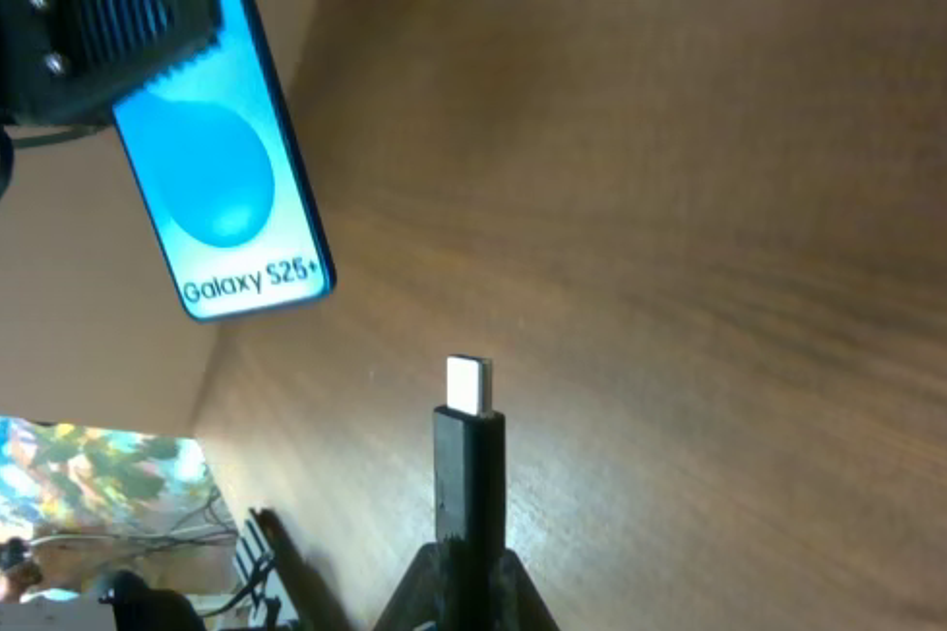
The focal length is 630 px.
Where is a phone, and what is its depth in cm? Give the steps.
Position in the image: (206, 134)
Opposite edges: (185, 64), (259, 310)
Size in the image = sqrt((259 - 185)^2 + (310 - 64)^2) = 257 px
True size ≈ 9.4 cm
Depth = focal length * true size / size in the image = 630 * 9.4 / 257 = 23.0 cm
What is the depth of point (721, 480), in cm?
27.8
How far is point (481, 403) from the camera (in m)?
0.093
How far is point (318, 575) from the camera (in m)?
0.546
